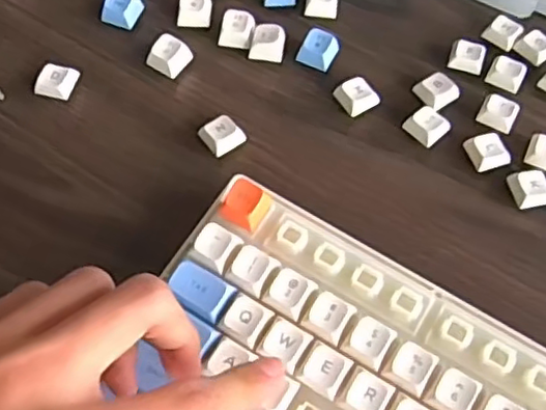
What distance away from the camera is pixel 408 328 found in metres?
0.280

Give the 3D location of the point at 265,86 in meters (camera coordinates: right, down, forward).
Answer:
(-0.004, -0.065, 0.364)

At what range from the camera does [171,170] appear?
1.120 feet

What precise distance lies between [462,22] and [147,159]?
0.648 ft

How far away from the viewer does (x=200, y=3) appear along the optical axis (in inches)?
14.53

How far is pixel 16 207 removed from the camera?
0.331m

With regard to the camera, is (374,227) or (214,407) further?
(374,227)

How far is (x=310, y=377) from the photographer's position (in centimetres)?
26.2

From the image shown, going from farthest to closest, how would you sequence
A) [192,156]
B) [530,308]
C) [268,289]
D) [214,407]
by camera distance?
[192,156], [530,308], [268,289], [214,407]

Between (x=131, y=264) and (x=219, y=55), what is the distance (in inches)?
5.02

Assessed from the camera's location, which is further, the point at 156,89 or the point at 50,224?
the point at 156,89

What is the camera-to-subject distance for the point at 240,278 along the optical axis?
27.7 cm

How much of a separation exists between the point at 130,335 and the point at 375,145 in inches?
7.20

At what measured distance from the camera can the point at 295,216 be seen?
0.302 meters

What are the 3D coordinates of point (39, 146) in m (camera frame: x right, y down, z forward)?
(-0.121, -0.030, 0.346)

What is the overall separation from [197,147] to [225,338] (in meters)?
0.116

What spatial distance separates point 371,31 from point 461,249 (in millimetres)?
140

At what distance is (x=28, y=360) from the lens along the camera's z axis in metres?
0.190

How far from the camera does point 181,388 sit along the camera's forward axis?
0.213 meters

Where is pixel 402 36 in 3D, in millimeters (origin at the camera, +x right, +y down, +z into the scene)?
(75, -97, 378)

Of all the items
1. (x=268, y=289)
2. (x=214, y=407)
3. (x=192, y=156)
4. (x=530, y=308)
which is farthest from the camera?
(x=192, y=156)
